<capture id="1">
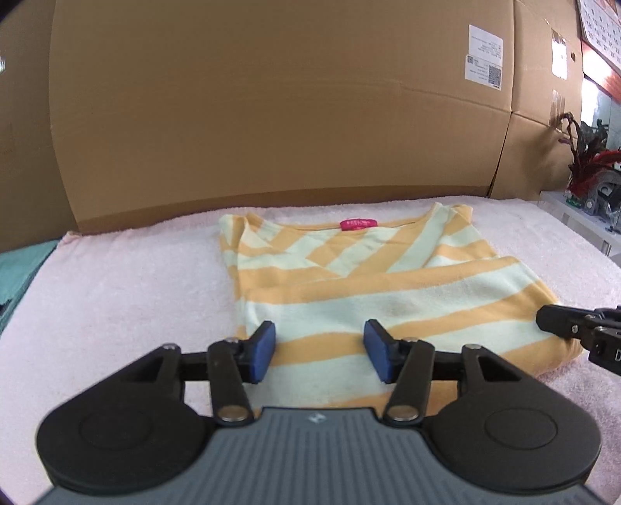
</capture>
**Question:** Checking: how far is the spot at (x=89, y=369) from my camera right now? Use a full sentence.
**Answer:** Looking through the camera, the spot at (x=89, y=369) is about 15.0 cm away.

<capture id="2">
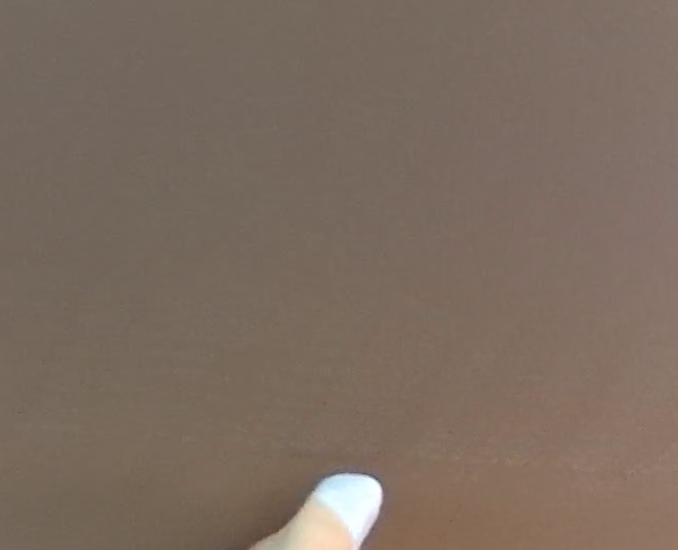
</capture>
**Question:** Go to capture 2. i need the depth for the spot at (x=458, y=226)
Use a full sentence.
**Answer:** The spot at (x=458, y=226) appears at a camera distance of 20.4 cm.

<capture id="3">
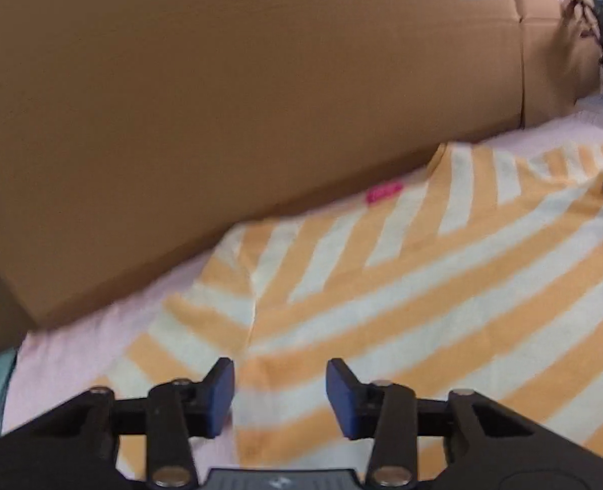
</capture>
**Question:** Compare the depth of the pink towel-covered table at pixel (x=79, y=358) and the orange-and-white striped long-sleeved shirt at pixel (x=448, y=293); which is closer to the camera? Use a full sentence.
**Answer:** Between the pink towel-covered table at pixel (x=79, y=358) and the orange-and-white striped long-sleeved shirt at pixel (x=448, y=293), the one that comes first in depth is the orange-and-white striped long-sleeved shirt.

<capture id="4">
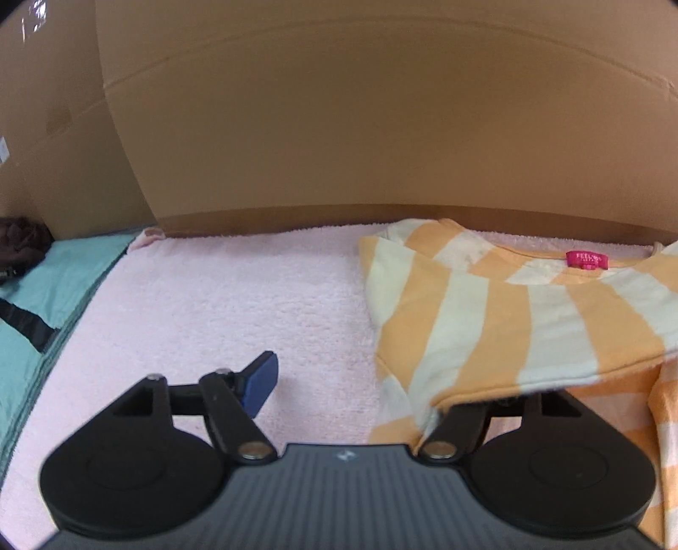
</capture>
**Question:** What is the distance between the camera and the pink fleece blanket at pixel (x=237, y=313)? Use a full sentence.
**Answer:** The distance from the camera to the pink fleece blanket at pixel (x=237, y=313) comes out to 20.1 cm.

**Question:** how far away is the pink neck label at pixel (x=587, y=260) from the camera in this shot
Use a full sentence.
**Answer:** Relative to the camera, the pink neck label at pixel (x=587, y=260) sits at a depth of 19.2 cm.

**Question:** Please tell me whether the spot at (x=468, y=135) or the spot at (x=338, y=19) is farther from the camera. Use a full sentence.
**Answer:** Ranking the spot at (x=468, y=135) and the spot at (x=338, y=19) by depth, the farther comes out as the spot at (x=468, y=135).

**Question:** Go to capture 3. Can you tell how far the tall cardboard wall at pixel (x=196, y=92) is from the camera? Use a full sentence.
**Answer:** The camera sees the tall cardboard wall at pixel (x=196, y=92) at a depth of 29.7 cm.

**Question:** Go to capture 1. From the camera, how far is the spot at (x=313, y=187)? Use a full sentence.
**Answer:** The spot at (x=313, y=187) appears at a camera distance of 36.8 cm.

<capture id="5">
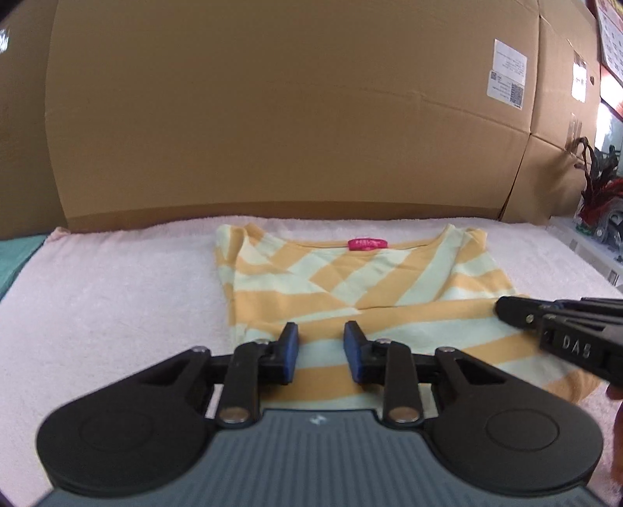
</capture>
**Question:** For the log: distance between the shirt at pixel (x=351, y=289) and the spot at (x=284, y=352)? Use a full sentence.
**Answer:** The 3D distance between the shirt at pixel (x=351, y=289) and the spot at (x=284, y=352) comes to 14.4 cm.

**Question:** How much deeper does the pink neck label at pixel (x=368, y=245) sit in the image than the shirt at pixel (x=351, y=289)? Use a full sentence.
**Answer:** From the camera, the pink neck label at pixel (x=368, y=245) is more distant than the shirt at pixel (x=351, y=289) by 4.9 cm.

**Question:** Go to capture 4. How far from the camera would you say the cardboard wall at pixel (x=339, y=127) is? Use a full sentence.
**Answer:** Measured from the camera, the cardboard wall at pixel (x=339, y=127) is 19.8 cm away.

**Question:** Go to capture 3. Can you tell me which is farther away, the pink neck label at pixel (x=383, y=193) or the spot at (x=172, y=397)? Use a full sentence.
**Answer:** Comparing the spot at (x=172, y=397) and the pink neck label at pixel (x=383, y=193), the more distant object is the pink neck label at pixel (x=383, y=193).

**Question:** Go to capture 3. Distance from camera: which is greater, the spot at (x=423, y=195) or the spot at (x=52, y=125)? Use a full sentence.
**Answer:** In terms of distance to the camera, between the spot at (x=423, y=195) and the spot at (x=52, y=125) the larger belongs to the spot at (x=423, y=195).

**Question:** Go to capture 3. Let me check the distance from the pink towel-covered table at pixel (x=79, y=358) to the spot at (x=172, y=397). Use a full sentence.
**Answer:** In the real scene, the pink towel-covered table at pixel (x=79, y=358) and the spot at (x=172, y=397) are separated by 26.7 cm, point to point.

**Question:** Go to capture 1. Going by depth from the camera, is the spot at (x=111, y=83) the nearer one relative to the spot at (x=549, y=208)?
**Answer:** yes

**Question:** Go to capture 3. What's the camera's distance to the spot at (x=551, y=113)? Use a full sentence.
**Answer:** The image puts the spot at (x=551, y=113) at a depth of 46.9 cm.

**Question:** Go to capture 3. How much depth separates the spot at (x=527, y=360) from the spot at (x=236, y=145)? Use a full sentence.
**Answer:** The depth gap between the spot at (x=527, y=360) and the farther spot at (x=236, y=145) is 16.1 cm.

